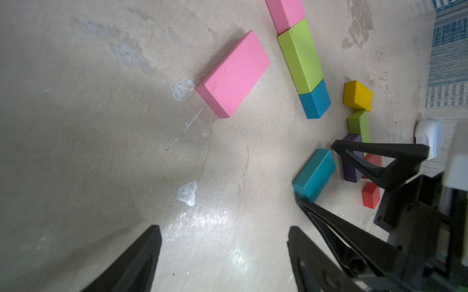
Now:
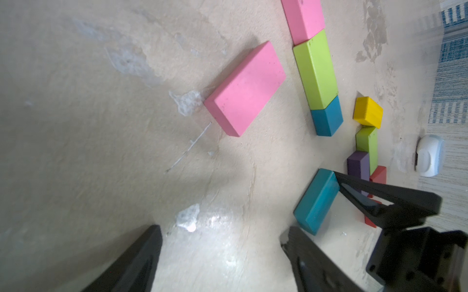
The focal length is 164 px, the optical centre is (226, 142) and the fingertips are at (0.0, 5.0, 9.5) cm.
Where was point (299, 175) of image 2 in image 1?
[292, 157]
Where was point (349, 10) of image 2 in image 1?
[331, 0]
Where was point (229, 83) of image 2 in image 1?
[217, 69]
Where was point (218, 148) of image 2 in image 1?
[211, 129]
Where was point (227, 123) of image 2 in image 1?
[217, 105]
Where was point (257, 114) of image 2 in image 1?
[245, 97]
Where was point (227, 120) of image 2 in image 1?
[217, 102]
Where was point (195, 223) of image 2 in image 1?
[194, 198]
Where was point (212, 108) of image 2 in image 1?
[202, 92]
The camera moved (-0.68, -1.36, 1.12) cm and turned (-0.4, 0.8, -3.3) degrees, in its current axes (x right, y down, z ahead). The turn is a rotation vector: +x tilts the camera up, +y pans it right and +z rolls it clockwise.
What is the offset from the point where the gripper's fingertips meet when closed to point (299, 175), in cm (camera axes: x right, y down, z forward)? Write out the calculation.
In image 1: (292, 157)
Lens distortion: small
With the camera's turn undone = (292, 157) rotated by (0.4, -0.8, 3.3) degrees = (288, 159)
Shift in y = 159 − 175 = -16 px
Pixels from centre = 159 − 142 = 17 px
Depth = (focal length × move down − pixels from centre × move ahead) / shift = (164 × (-1.36) − 17 × 1.12) / (-16) = (-223.04 − 19.04) / (-16) = -242.08 / (-16) = 15.1 cm
Right of the camera ≈ 6.8 cm
Down from the camera ≈ 2.9 cm
Offset = (right, down, depth) − fingertips = (6.8, 2.9, 15.1) − (0.0, 5.0, 9.5) = (6.8, -2.1, 5.6) cm
Would the fingertips close on that exact spot? no
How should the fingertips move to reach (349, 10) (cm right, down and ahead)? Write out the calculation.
In image 1: (331, 0)
Lens distortion: small
With the camera's turn undone = (331, 0) rotated by (0.4, -0.8, 3.3) degrees = (336, 6)
Shift in x = 336 − 349 = -13 px
Pixels from centre = 336 − 226 = 110 px
Depth = (focal length × move right − pixels from centre × move ahead) / shift = (164 × (-0.68) − 110 × 1.12) / (-13) = (-111.52 − 123.2) / (-13) = -234.72 / (-13) = 18.1 cm
Right of the camera ≈ 13.7 cm
Down from the camera ≈ -13.7 cm
Offset = (right, down, depth) − fingertips = (13.7, -13.7, 18.1) − (0.0, 5.0, 9.5) = (13.7, -18.7, 8.6) cm
Would the fingertips close on that exact spot? no
